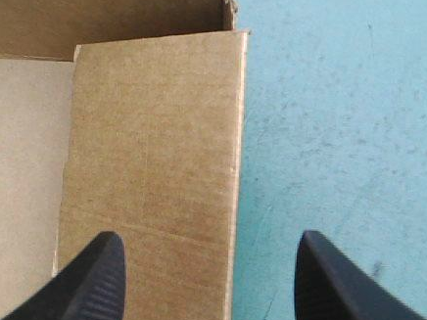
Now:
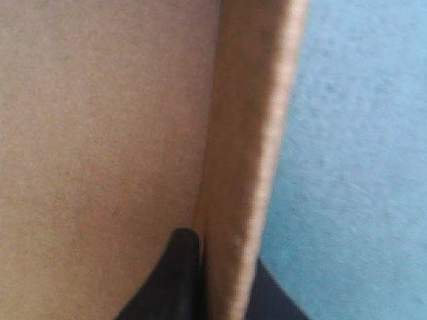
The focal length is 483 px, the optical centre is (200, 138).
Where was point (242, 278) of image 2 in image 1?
moved
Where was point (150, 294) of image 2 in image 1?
on the gripper
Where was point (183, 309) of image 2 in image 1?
on the gripper
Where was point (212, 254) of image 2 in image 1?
on the gripper
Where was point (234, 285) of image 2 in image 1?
on the gripper
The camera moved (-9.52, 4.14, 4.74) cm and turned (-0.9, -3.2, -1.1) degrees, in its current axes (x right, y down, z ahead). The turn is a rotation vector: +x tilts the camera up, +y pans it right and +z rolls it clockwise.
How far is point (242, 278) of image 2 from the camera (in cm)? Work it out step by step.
Same point in image 1: it moved, so can't triangulate
Estimated depth ≈ 8.3 cm
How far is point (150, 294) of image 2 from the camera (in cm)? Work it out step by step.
Same point in image 1: it moves with the camera, so can't triangulate
Estimated depth ≈ 8.8 cm
